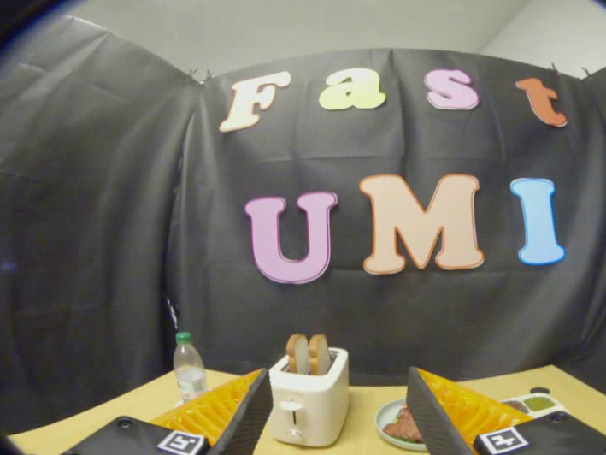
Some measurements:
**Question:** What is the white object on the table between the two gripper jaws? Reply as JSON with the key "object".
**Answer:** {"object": "toaster"}

**Question:** Let me know the depth of the white toaster at [308, 406]. A rough figure will do.
**Answer:** The white toaster at [308, 406] sits about 365 mm away.

**Question:** Could you estimate how far pixel [136, 381] is from the camera? A rough figure will do.
**Answer:** It's 741 mm away.

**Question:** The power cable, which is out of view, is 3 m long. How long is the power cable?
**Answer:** The power cable is 3 m long.

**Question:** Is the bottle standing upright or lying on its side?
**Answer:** The bottle is standing upright.

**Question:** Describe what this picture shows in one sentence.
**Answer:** A two-jawed gripper with orange pads faces a table holding a toaster with bread in it, a bottle and a plate of food, in front of a black backdrop with colorful letters reading "Fast UMI".

